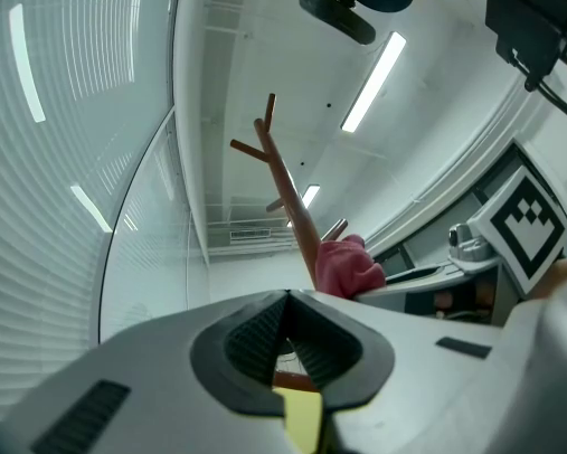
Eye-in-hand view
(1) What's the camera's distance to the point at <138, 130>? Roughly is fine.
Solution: 45 cm
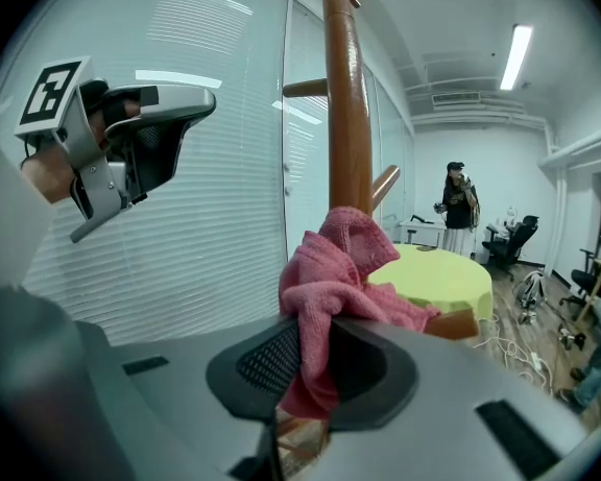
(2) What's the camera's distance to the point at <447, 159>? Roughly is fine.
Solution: 192 cm
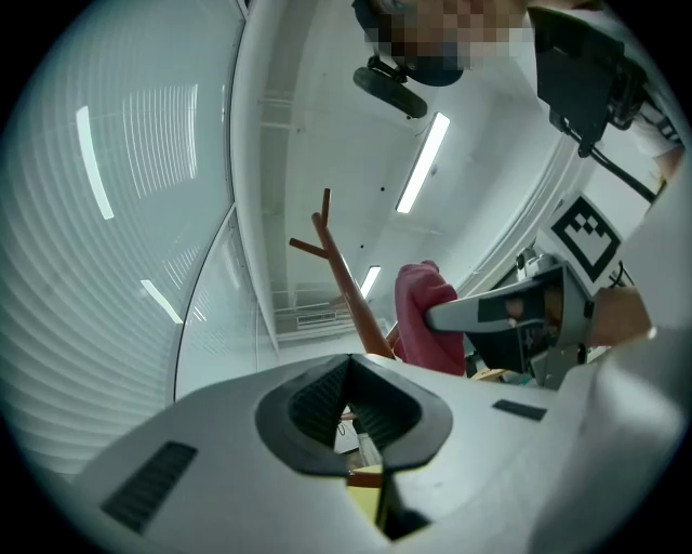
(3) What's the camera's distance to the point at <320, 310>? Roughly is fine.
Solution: 331 cm
